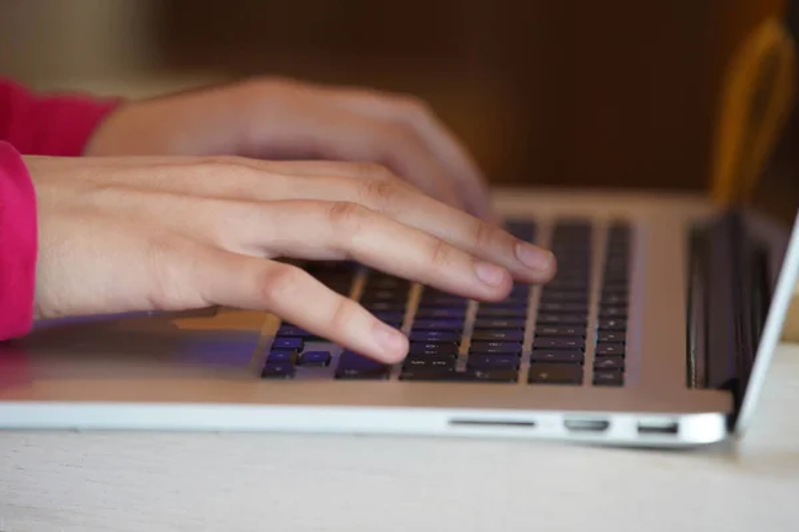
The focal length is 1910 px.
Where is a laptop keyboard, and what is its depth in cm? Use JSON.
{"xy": [485, 327], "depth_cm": 59.5}
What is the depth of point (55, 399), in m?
0.546
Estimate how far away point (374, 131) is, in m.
0.718
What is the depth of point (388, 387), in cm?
54.9
